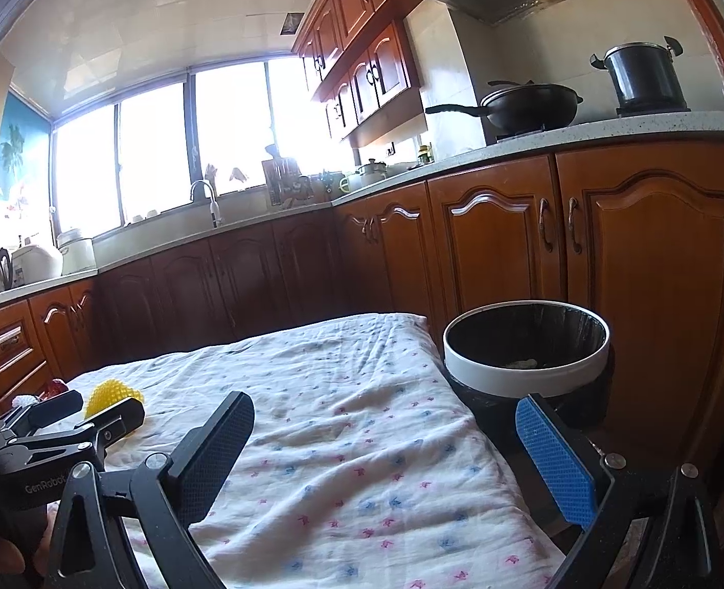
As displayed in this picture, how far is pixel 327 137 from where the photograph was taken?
87.04 inches

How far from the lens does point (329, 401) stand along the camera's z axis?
0.311 m

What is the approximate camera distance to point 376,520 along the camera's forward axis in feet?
0.524

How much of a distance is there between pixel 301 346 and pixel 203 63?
2.623 meters

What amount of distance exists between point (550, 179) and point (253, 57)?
2572 mm

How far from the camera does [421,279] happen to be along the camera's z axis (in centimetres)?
107.9

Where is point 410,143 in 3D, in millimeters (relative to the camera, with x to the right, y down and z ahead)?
(292, -946, 1789)

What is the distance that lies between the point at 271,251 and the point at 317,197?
59.6 centimetres

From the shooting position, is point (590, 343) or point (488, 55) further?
point (488, 55)

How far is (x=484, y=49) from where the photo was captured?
35.65 inches

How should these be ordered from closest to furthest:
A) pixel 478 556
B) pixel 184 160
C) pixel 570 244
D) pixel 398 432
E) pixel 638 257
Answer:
pixel 478 556 → pixel 398 432 → pixel 638 257 → pixel 570 244 → pixel 184 160

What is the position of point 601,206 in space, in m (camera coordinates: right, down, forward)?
(0.429, -0.165, 0.433)

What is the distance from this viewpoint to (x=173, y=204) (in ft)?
6.281

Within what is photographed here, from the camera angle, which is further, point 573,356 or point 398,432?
point 573,356

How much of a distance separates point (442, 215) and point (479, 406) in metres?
0.704

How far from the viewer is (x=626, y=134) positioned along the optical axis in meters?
0.313

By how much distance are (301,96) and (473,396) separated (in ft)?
8.527

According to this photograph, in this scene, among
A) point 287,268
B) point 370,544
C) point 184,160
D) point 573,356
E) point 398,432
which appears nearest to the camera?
point 370,544

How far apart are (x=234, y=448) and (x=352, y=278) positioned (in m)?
1.602

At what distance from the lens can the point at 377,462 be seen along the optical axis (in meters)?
0.206

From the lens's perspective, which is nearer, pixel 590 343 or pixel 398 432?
pixel 398 432

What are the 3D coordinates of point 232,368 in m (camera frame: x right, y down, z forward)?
(-0.201, 0.112, 0.448)

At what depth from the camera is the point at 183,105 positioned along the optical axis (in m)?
1.823
